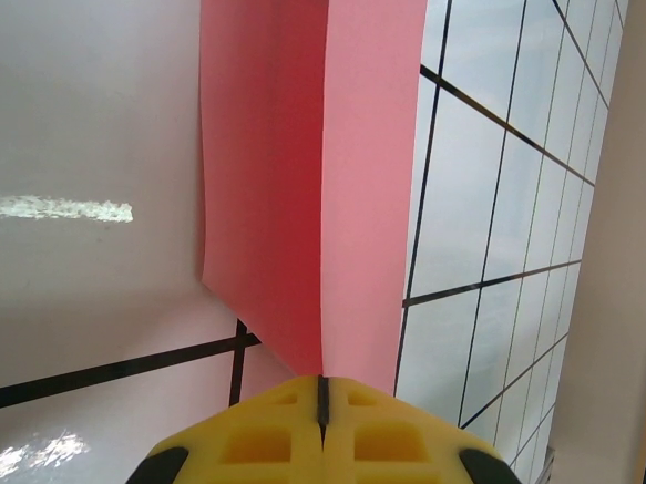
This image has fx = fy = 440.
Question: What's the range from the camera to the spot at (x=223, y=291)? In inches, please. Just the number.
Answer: 4.2

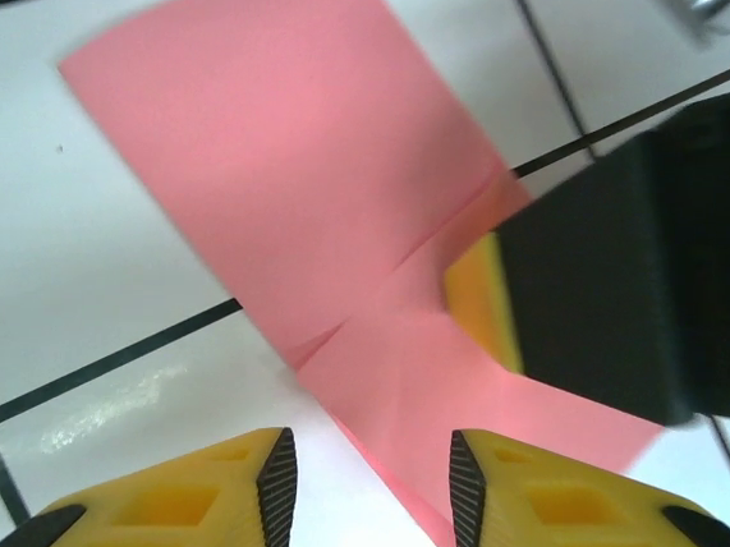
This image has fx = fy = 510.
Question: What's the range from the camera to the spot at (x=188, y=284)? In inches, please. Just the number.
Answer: 5.5

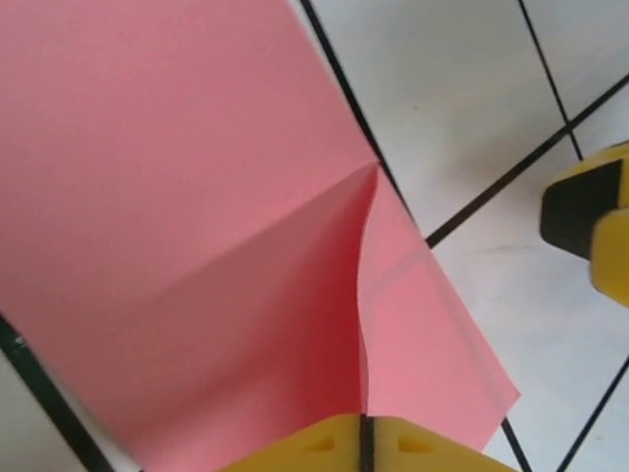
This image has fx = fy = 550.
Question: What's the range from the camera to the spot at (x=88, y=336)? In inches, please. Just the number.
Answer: 4.4

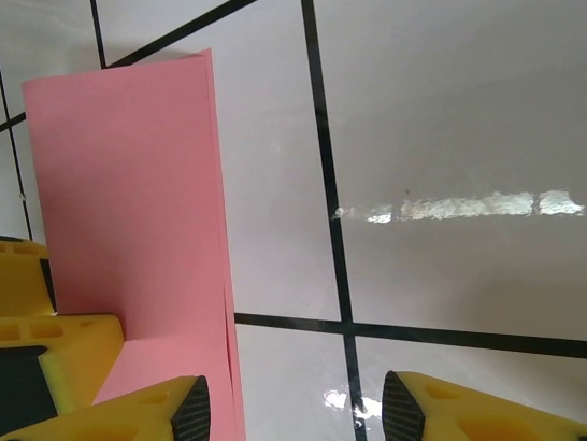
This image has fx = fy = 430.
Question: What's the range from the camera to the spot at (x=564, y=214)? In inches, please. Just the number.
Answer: 3.5

